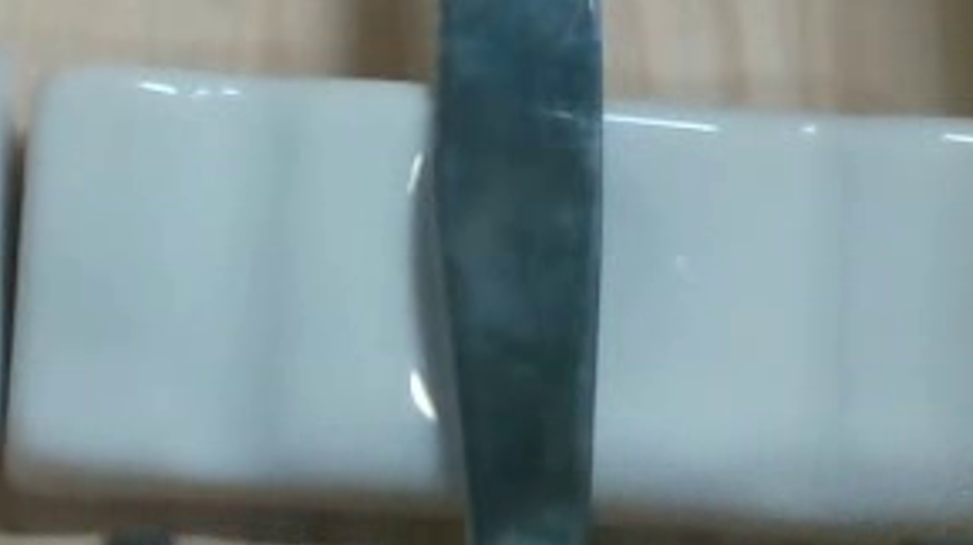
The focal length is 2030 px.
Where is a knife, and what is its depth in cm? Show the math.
Position in the image: (516, 102)
Edge pixels: (435, 237), (597, 237)
Apparent size = 597 - 435 = 162 px
Real size: about 1.7 cm
Distance from the camera = focal length * real size / apparent size = 2030 * 1.7 / 162 = 21.3 cm
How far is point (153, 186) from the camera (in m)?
0.22
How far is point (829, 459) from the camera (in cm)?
21.6
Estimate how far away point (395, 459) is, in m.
0.21
